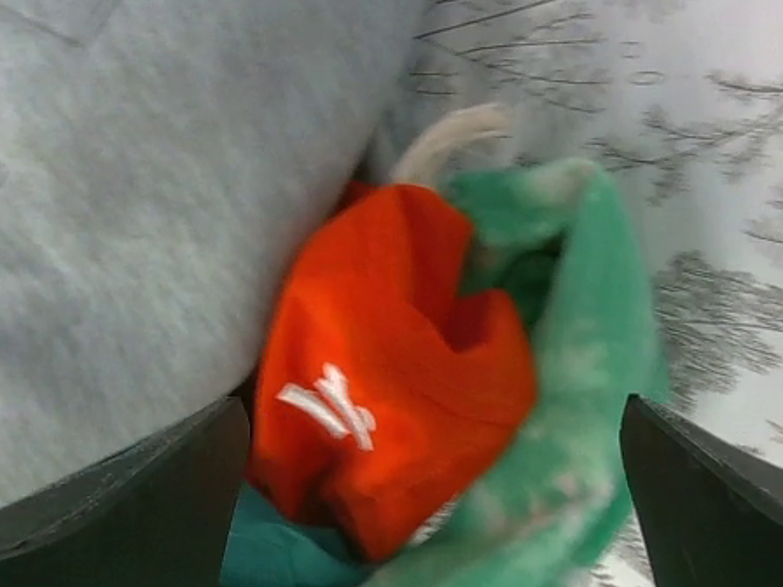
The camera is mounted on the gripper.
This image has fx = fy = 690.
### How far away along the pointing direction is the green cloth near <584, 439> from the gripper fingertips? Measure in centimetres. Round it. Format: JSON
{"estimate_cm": 2}

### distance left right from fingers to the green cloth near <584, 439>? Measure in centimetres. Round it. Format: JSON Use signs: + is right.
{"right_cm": 4}

